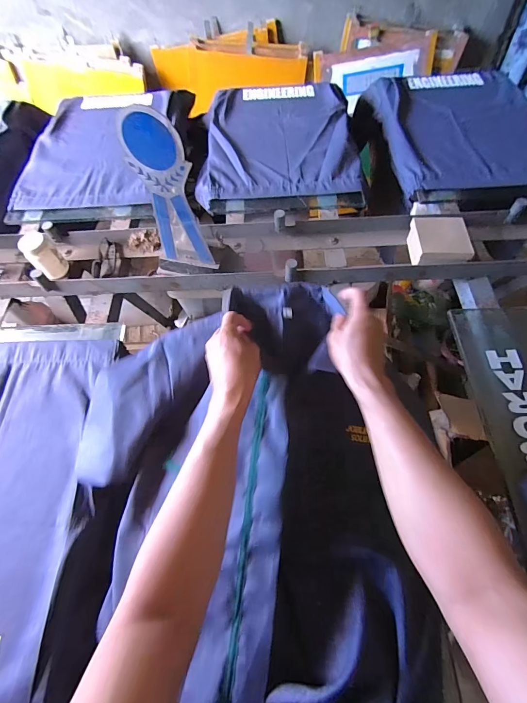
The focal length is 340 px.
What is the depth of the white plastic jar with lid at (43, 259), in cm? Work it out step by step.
Opposite edges: (25, 233), (63, 278)
True size: about 13.6 cm
Apparent size = sqrt((63 - 25)^2 + (278 - 233)^2) = 59 px
Distance from the camera = focal length * true size / apparent size = 340 * 13.6 / 59 = 78.4 cm
